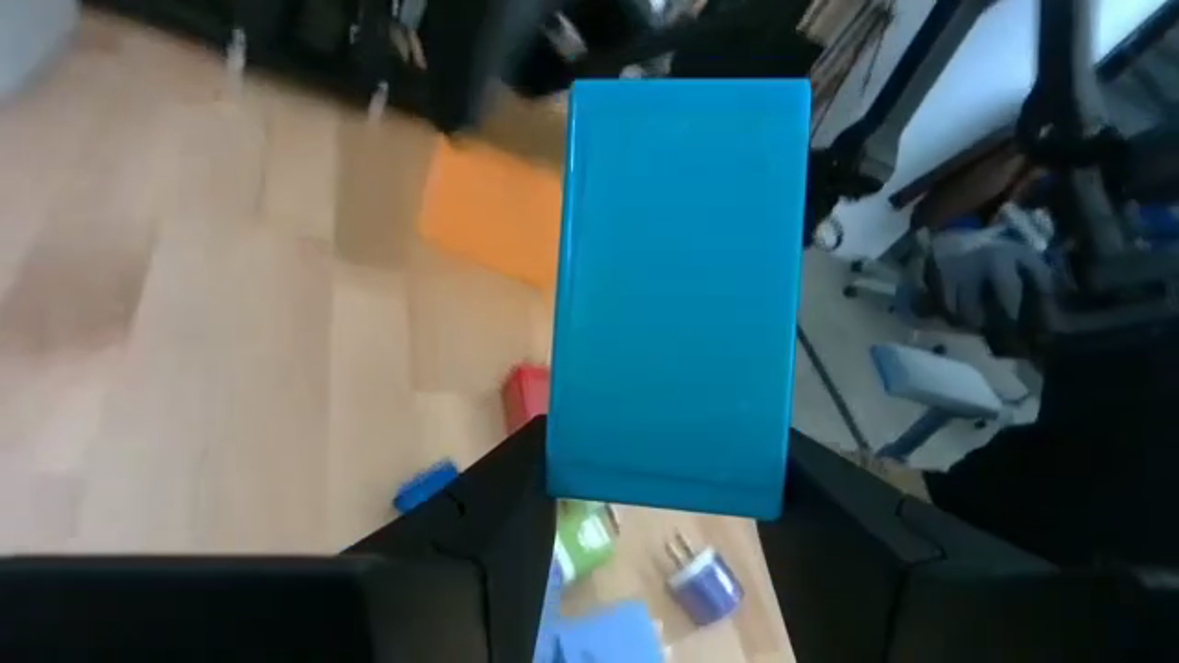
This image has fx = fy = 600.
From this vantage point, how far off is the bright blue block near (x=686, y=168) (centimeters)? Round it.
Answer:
8 centimeters
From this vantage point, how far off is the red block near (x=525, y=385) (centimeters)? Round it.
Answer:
37 centimeters
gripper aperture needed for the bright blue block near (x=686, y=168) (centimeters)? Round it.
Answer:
3 centimeters
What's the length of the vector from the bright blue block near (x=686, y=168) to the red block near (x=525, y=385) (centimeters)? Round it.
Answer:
29 centimeters
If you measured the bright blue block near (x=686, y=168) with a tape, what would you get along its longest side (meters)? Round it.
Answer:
0.06 meters
